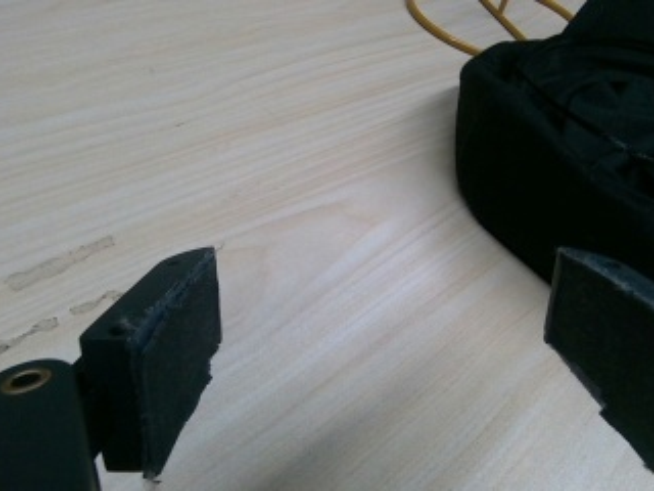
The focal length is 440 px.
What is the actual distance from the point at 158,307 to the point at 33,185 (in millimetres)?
164

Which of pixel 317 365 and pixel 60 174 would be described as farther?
pixel 60 174

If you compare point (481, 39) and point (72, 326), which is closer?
point (72, 326)

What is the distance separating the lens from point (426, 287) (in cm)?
18.9

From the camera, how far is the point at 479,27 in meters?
0.359

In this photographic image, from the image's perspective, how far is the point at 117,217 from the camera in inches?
7.55

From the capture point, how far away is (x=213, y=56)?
0.279 meters

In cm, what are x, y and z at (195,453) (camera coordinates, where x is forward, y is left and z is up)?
(13.8, 4.1, -6.4)

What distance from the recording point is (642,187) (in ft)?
0.641

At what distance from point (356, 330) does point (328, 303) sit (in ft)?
0.052

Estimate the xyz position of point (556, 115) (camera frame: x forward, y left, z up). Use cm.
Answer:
(21.6, -11.5, 6.5)

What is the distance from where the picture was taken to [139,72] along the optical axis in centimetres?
25.7

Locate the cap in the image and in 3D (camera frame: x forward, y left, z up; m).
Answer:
(630, 134), at (0.212, -0.150, 0.055)

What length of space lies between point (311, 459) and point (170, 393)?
0.082m

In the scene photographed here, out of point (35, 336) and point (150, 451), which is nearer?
point (150, 451)

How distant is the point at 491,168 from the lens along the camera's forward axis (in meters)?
0.207

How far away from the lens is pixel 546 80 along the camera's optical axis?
0.776 feet
